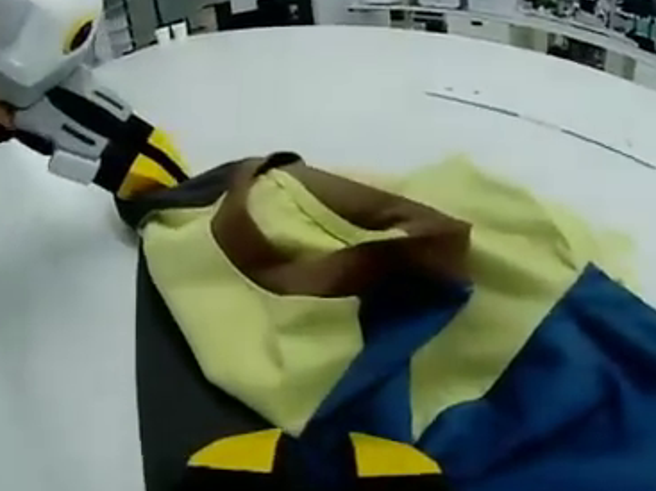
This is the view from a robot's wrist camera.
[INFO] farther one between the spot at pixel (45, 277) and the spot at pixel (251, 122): the spot at pixel (251, 122)
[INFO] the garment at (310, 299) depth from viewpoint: 0.141 m
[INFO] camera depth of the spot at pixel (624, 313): 0.112 m
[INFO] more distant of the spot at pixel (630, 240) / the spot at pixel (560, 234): the spot at pixel (630, 240)
